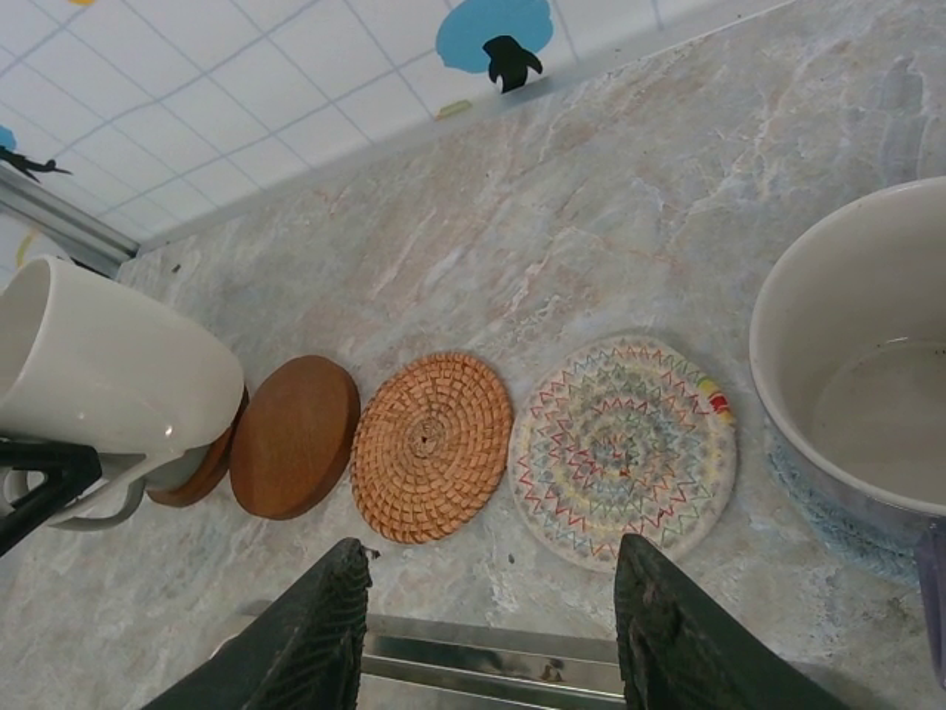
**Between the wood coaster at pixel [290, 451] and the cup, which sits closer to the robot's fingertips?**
the cup

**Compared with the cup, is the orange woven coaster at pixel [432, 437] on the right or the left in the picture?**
right

